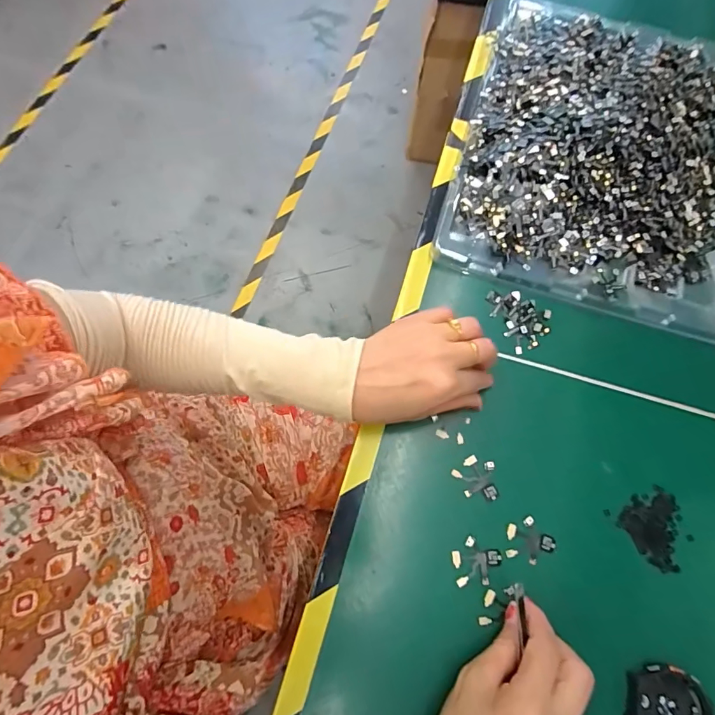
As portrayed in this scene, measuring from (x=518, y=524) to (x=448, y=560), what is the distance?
0.194 feet

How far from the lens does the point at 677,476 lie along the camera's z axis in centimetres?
33.1

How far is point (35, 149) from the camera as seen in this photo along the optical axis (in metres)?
1.366

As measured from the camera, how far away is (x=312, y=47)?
1612 millimetres

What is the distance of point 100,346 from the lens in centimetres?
30.6

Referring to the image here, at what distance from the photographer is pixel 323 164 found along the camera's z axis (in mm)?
1401

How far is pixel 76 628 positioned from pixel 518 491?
29.1 cm

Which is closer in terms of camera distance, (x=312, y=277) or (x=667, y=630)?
(x=667, y=630)

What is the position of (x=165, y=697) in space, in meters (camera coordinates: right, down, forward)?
(-0.159, 0.281, 0.361)

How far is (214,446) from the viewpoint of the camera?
0.461 meters

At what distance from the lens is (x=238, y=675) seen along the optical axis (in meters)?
0.408

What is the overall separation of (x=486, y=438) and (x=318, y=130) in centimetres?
141.6

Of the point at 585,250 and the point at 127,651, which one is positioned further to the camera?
the point at 585,250

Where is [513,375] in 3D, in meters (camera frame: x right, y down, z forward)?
(0.132, 0.015, 0.359)

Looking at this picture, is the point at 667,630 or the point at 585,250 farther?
the point at 585,250

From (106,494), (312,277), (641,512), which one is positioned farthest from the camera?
(312,277)

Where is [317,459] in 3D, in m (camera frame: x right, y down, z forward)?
(-0.045, 0.115, 0.488)

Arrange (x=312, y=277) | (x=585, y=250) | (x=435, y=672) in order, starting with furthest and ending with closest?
(x=312, y=277), (x=585, y=250), (x=435, y=672)

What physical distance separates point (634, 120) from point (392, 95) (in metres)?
1.363

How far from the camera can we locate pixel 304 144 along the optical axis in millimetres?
1429

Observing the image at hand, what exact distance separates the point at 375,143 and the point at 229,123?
1.577ft

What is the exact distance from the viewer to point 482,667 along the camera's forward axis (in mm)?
269

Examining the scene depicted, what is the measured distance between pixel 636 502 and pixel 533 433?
0.293 feet
